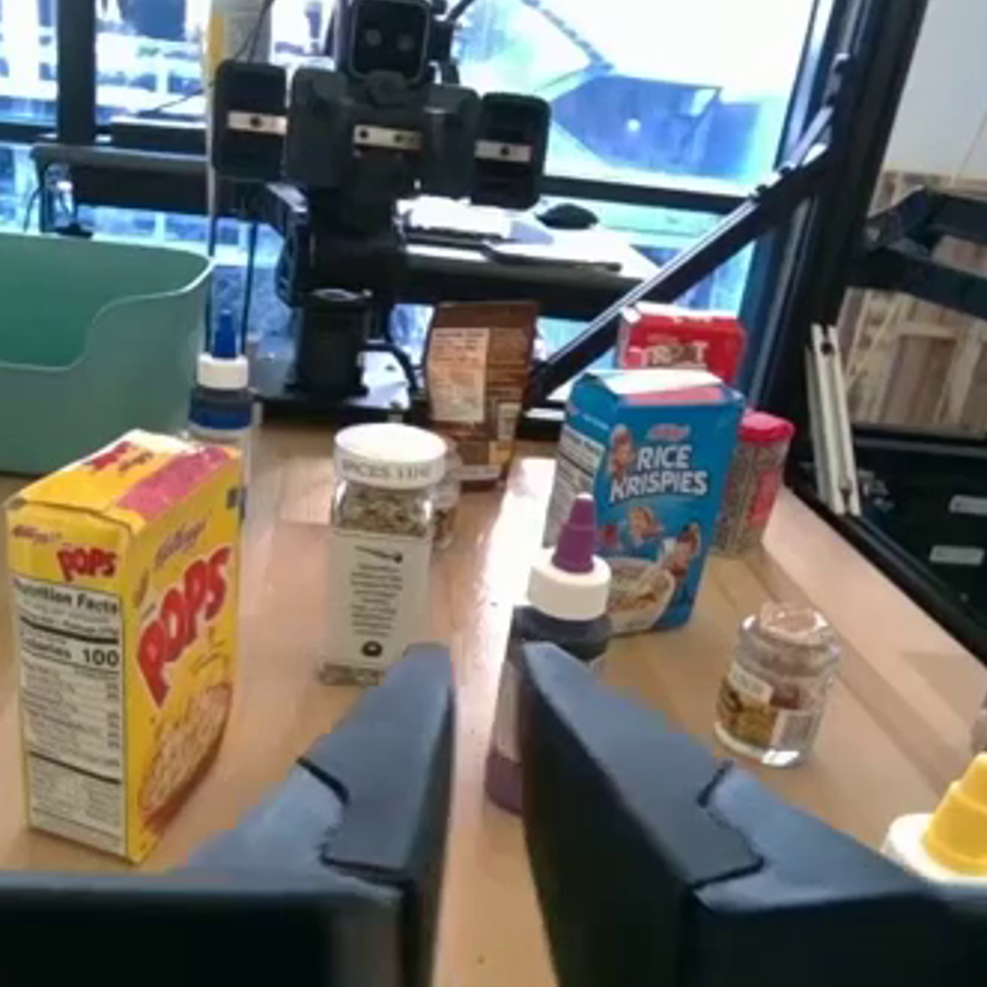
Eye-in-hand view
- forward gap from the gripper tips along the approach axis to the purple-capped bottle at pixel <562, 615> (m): 0.200
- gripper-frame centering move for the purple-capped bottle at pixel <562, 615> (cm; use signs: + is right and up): (4.8, -8.7)
